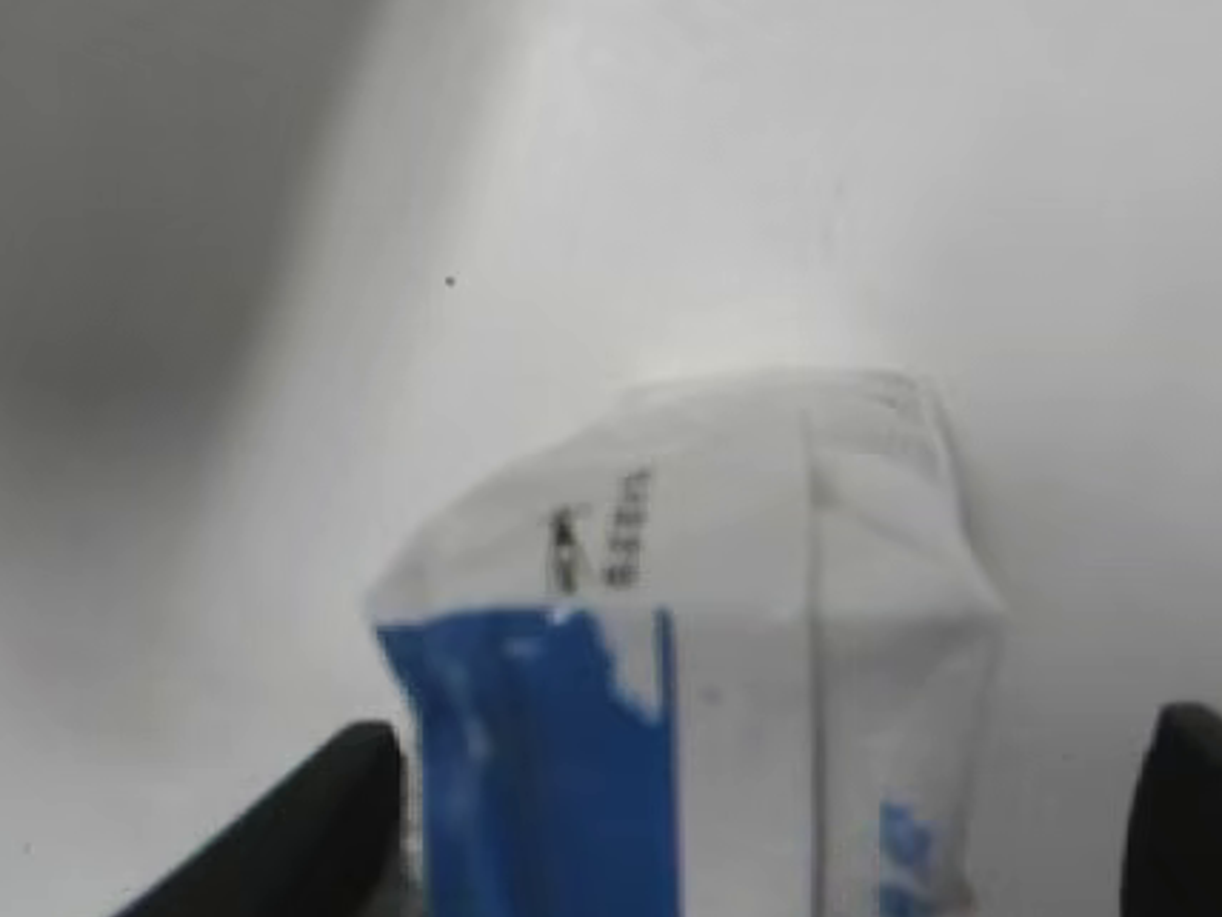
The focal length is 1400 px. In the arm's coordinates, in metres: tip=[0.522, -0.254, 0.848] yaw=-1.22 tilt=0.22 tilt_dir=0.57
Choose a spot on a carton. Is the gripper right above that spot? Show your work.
Carton: pixel (706, 852)
Going straight down, the gripper lands at: (780, 833)
Error right in the picture ≈ -0.003 m
Error up in the picture ≈ 0.015 m
Picture right, in the arm's axes = (cos(yaw), sin(yaw)) = (cos(-1.22), sin(-1.22)) = (0.344, -0.939)
Picture up, in the arm's axes = (-sin(yaw), cos(yaw)) = (0.939, 0.344)
Move = error right · picture right + error up · picture up = -0.003 · (0.344, -0.939) + 0.015 · (0.939, 0.344) = (0.013, 0.008) m
Goal = tip + move = (0.522, -0.254) + (0.013, 0.008) = (0.535, -0.246) m
Length of the move = √(0.013² + 0.008²) = 0.015 m
Lined up (within 0.02 m)? 0.015 < 0.02, so yes
